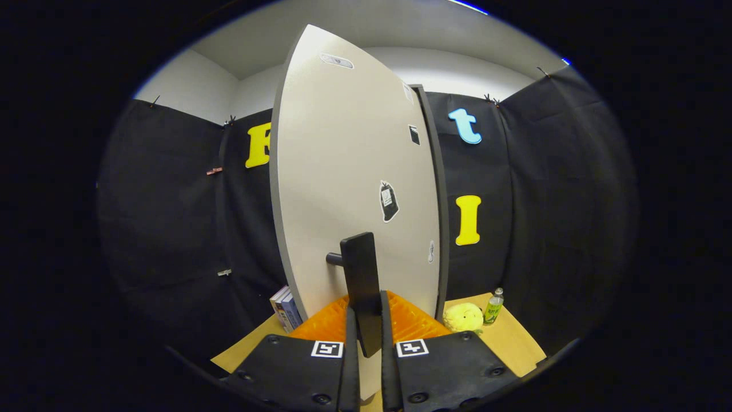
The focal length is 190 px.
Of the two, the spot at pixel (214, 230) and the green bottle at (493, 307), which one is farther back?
spot at pixel (214, 230)
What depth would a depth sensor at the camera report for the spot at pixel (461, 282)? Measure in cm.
90.8
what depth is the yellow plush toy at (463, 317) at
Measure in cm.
50.0
